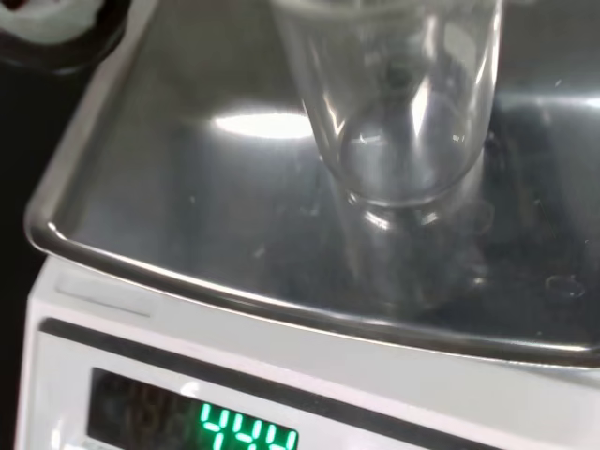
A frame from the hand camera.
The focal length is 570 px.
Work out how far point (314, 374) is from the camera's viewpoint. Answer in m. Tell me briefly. About 0.173 m.
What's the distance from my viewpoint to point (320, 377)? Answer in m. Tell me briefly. About 0.172 m.
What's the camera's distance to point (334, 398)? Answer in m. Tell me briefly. 0.171 m.
